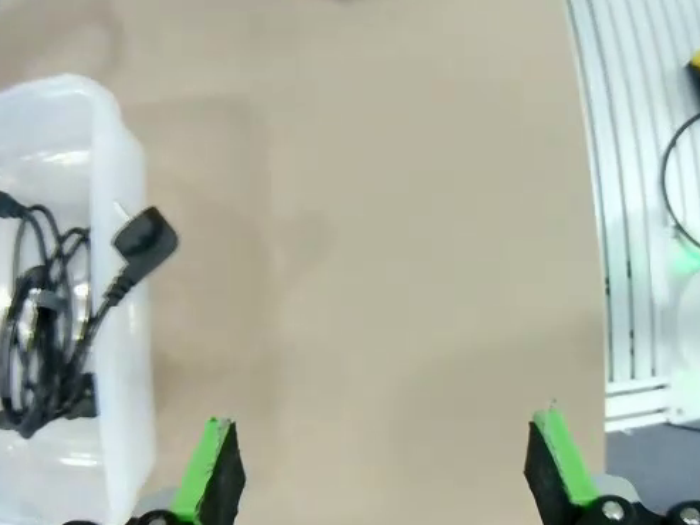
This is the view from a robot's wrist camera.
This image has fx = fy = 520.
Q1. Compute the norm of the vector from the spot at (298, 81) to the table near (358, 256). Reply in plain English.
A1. The Euclidean distance from the spot at (298, 81) to the table near (358, 256) measures 15.6 cm.

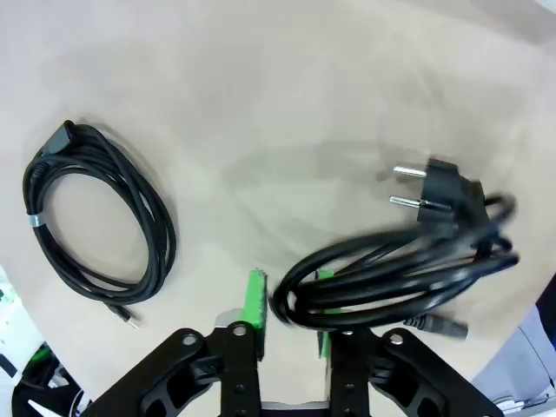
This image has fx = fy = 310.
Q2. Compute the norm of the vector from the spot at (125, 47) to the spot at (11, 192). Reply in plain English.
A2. The Euclidean distance from the spot at (125, 47) to the spot at (11, 192) measures 18.4 cm.

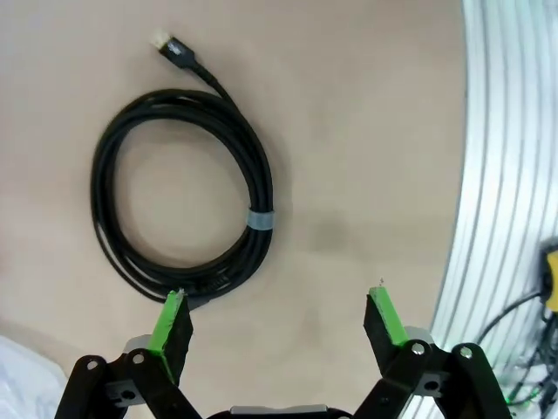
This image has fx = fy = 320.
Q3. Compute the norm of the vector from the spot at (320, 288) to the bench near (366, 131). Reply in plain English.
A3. The Euclidean distance from the spot at (320, 288) to the bench near (366, 131) measures 11.2 cm.

